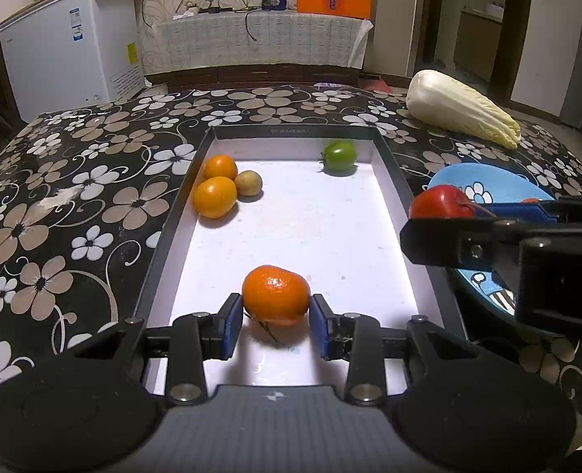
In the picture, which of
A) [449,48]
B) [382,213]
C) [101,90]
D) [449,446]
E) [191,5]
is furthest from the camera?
[449,48]

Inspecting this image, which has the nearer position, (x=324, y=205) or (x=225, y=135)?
(x=324, y=205)

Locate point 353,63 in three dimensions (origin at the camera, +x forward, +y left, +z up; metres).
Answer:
(1.532, -0.369, 0.985)

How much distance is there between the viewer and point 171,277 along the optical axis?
0.193 meters

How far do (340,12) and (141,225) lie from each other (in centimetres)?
167.5

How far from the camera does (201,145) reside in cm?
26.7

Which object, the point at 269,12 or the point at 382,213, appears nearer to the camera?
the point at 382,213

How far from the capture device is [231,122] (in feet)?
1.300

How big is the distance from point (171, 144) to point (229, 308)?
0.971ft

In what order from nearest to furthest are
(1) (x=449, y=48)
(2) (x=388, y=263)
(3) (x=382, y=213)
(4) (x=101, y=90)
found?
1. (2) (x=388, y=263)
2. (3) (x=382, y=213)
3. (4) (x=101, y=90)
4. (1) (x=449, y=48)

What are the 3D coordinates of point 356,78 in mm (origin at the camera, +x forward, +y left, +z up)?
(1607, -392, 922)

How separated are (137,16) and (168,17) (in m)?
0.241

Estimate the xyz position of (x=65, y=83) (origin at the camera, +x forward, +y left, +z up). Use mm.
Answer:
(1272, 1322, 906)

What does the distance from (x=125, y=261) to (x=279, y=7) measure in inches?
74.48

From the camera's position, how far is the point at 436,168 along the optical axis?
1.094ft

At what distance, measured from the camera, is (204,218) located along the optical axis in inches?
10.02

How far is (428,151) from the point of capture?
363 mm

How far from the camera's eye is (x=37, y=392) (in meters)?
0.043

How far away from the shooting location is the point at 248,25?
4.465ft

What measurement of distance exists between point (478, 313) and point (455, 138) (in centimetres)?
31.5

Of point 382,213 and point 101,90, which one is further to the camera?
point 101,90

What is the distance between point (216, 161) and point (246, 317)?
0.472ft

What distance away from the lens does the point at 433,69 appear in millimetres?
2581
